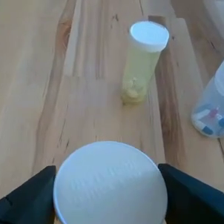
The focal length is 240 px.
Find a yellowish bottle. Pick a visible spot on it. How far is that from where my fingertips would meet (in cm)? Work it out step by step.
Where the fingertips would meet: at (109, 175), depth ≈ 10.9 cm
Yellowish bottle: at (141, 62), depth ≈ 17.3 cm
Forward = object depth - fingertip depth = 17.3 - 10.9 = 6.4 cm
Right of the fingertips ≈ 3.0 cm
Down from the fingertips ≈ -7.1 cm
Straight-line distance = √(forward² + right² + down²) = √(6.4² + 3.0² + (-7.1)²) = 10.0 cm
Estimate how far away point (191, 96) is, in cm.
21.4
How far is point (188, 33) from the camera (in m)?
0.268
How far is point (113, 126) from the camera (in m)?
0.193
